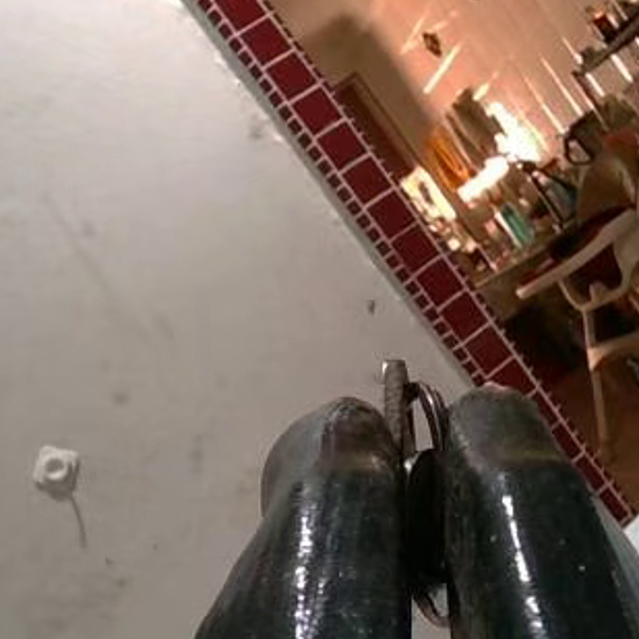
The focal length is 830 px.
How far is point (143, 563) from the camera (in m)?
0.90
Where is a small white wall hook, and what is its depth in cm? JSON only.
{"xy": [54, 468], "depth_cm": 88.9}
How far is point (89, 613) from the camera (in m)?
0.89
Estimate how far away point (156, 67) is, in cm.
93.4
